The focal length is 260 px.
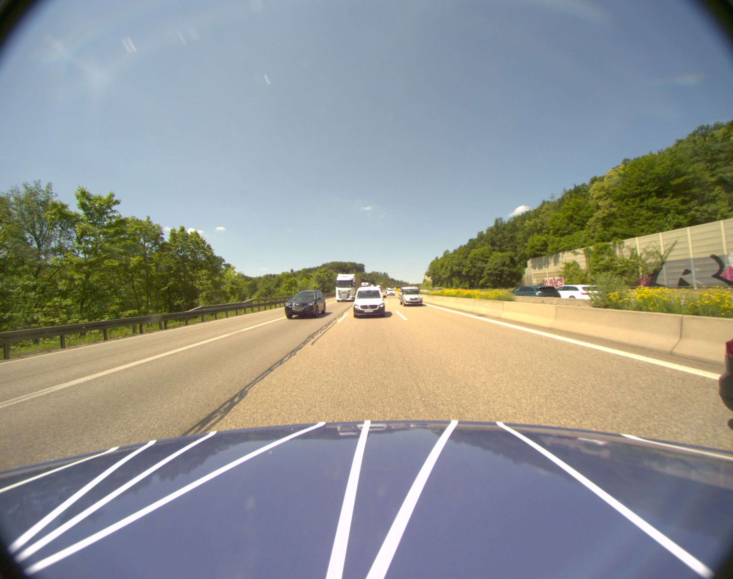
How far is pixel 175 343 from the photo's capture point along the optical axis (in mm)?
9227

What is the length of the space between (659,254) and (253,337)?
33.8 metres

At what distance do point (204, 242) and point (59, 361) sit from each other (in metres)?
21.0

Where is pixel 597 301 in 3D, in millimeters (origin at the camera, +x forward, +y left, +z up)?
(8186, -7284, -291)

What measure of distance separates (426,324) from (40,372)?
468 inches

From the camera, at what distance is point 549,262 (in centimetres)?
3874

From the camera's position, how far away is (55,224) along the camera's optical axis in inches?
565

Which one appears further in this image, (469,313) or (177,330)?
(469,313)

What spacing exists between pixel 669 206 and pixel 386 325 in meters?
32.2

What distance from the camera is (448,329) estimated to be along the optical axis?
10.1 m

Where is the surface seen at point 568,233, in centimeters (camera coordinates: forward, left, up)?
(3720, -2894, 855)

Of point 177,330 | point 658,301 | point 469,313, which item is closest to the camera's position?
point 658,301

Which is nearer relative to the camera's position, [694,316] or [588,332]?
[694,316]

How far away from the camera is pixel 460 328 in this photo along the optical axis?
416 inches

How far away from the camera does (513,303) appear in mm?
11631

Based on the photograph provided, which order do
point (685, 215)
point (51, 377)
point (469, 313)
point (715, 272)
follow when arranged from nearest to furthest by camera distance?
point (51, 377) → point (469, 313) → point (715, 272) → point (685, 215)

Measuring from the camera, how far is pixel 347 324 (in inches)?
495

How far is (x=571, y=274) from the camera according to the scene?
3399 centimetres

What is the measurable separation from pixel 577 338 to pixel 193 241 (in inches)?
1108

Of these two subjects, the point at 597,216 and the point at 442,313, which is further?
the point at 597,216

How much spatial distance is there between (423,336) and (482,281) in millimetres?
66882

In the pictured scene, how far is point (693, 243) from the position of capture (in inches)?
818

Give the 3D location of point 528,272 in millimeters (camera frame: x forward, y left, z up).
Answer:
(48466, -30138, 3834)
